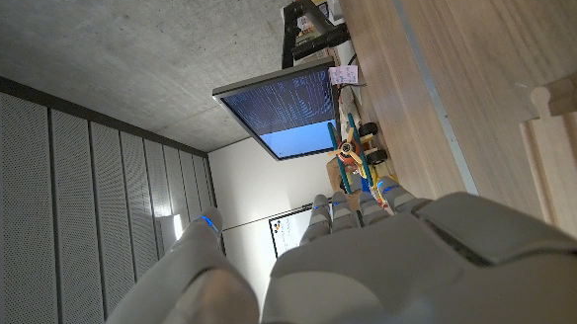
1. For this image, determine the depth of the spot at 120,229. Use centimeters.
151.1cm.
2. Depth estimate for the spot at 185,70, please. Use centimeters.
147.5cm.
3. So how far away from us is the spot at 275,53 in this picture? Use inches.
60.0in.
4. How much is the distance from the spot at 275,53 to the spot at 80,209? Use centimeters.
151.0cm.
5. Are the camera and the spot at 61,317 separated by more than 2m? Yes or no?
No.
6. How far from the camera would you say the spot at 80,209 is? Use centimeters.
134.5cm.
